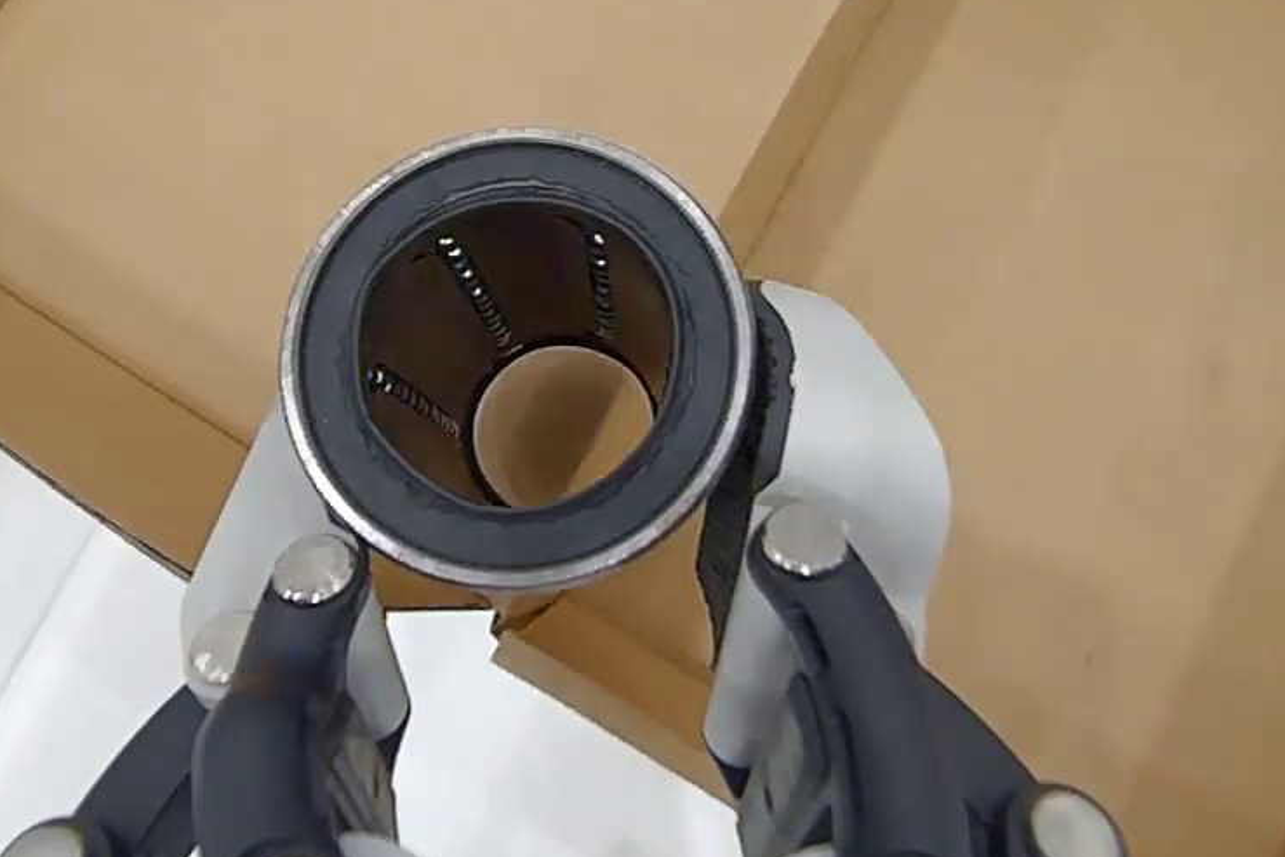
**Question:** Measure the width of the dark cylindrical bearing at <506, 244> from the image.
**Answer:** 50 mm

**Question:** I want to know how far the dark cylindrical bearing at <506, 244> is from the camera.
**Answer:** 105 mm

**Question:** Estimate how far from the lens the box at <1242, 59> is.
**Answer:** 234 mm

